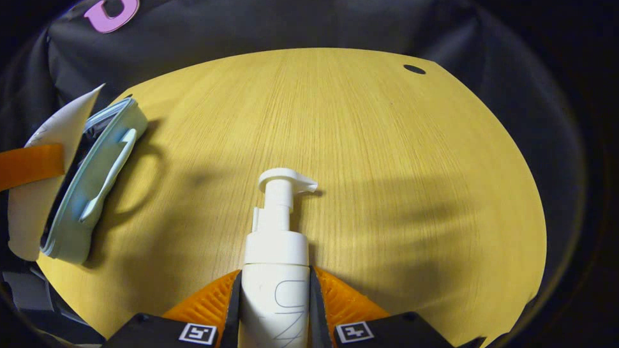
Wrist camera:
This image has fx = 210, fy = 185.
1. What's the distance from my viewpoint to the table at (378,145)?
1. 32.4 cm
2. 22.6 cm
2
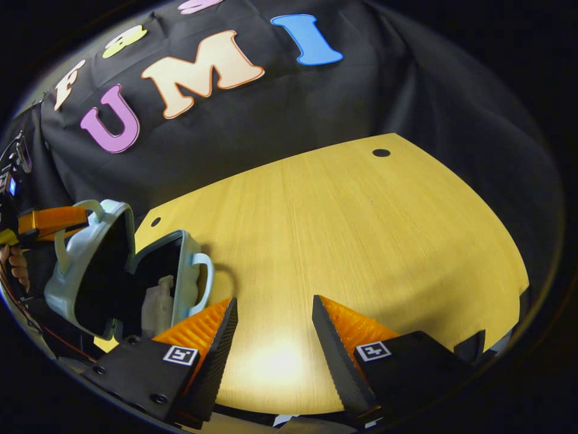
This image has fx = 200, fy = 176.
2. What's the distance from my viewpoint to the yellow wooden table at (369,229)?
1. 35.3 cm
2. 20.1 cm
1
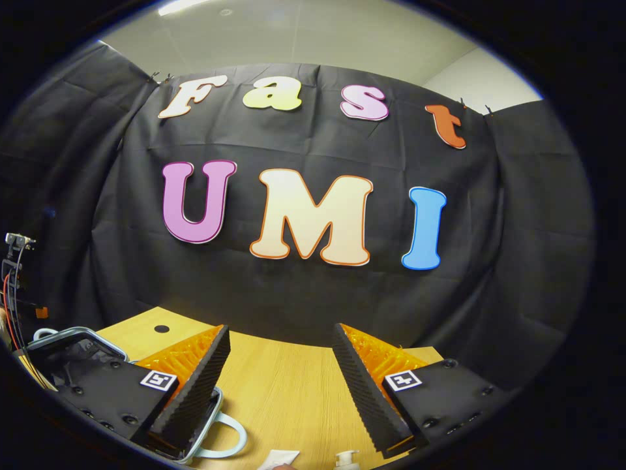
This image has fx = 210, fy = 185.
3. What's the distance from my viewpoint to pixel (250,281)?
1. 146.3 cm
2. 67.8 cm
2
